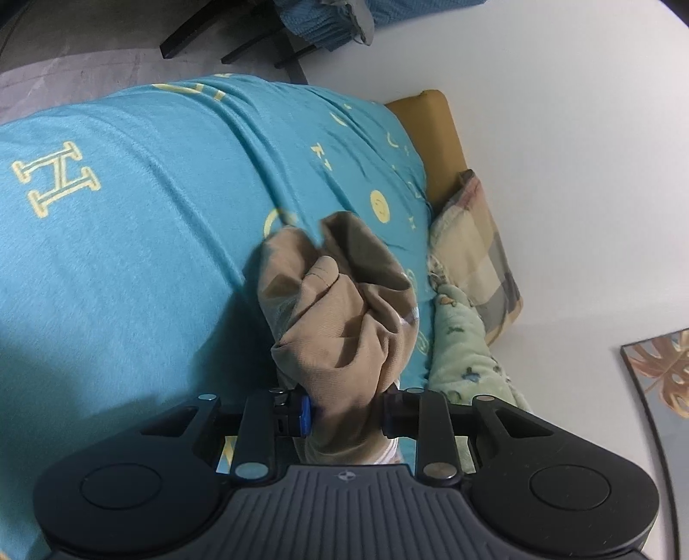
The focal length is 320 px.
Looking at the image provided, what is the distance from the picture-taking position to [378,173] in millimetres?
582

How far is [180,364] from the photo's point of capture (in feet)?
0.545

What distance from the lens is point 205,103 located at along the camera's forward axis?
0.221 m

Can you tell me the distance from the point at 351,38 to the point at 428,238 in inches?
31.15

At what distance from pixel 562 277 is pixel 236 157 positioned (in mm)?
1469

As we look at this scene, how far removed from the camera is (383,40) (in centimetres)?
93.2

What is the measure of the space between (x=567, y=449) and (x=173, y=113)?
0.288 m

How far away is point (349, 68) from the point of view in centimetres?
102.8

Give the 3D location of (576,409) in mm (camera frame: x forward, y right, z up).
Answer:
(906, 844, -403)

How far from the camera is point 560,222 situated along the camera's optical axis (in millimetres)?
1113

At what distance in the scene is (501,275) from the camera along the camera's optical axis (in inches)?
44.90

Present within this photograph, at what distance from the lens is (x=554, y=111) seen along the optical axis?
2.901 ft

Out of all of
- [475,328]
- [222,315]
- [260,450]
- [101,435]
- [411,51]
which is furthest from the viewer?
[411,51]

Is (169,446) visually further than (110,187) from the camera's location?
No

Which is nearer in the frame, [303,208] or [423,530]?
[423,530]

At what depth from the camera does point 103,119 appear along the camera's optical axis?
5.08 inches

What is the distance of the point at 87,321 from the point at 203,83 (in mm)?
253

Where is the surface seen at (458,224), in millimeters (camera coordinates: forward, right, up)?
(947, 350, 237)

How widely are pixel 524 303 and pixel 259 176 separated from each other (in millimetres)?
1438

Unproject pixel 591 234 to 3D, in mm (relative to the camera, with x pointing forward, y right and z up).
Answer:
(1087, 1074, 289)

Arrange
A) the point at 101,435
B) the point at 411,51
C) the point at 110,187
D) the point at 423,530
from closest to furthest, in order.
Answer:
1. the point at 423,530
2. the point at 101,435
3. the point at 110,187
4. the point at 411,51

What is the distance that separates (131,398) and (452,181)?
1.121 metres

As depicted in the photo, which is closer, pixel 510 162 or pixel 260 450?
pixel 260 450
